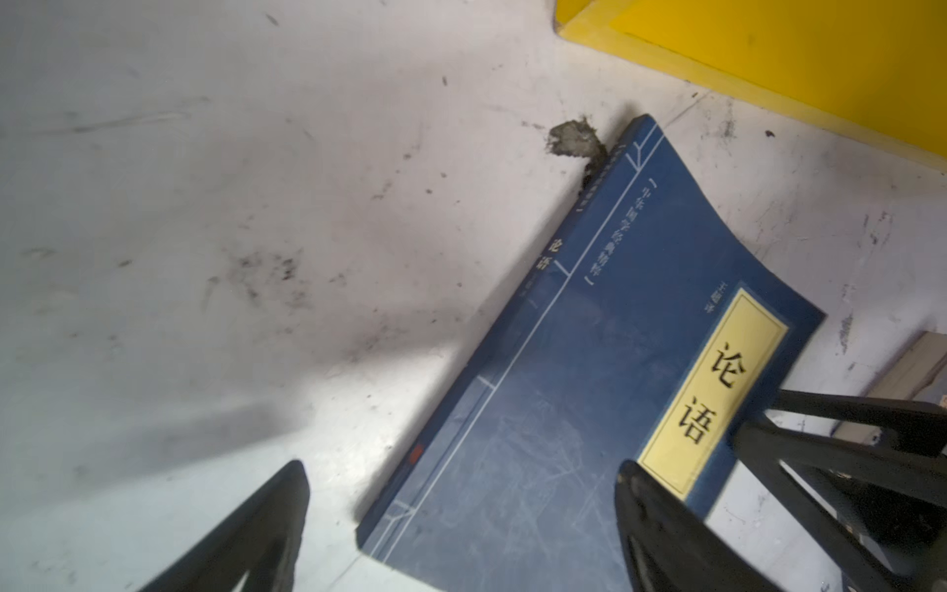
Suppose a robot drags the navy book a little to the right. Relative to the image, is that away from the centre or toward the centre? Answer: away from the centre
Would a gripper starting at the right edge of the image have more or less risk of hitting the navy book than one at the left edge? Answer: more
